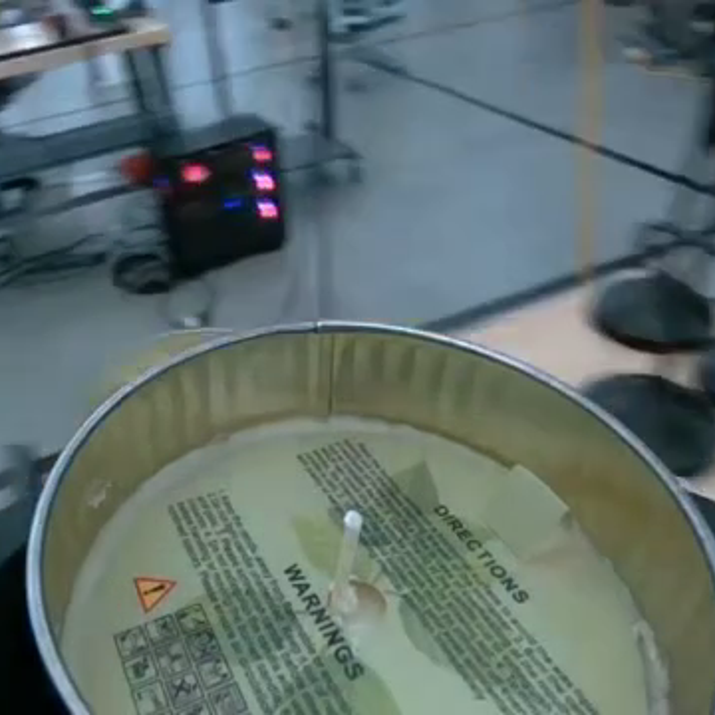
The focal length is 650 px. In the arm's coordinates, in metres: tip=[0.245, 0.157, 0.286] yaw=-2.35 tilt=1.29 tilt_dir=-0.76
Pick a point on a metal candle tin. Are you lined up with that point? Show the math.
Metal candle tin: at (384, 537)
Where the gripper would land if lowered straight down: (328, 477)
Error right in the picture: about 0.008 m
Error up in the picture: about -0.012 m
Picture right, in the arm's axes = (cos(yaw), sin(yaw)) = (cos(-2.35), sin(-2.35)) = (-0.703, -0.711)
Picture up, in the arm's axes = (-sin(yaw), cos(yaw)) = (0.711, -0.703)
Move = error right * picture right + error up * picture up = 0.008 * (-0.703, -0.711) + (-0.012) * (0.711, -0.703) = (-0.014, 0.003) m
New position = tip + move = (0.245, 0.157) + (-0.014, 0.003) = (0.231, 0.160) m
Length of the move = sqrt((-0.014)^2 + 0.003^2) = 0.014 m
Lined up (within 0.02 m)? 0.014 < 0.02, so yes
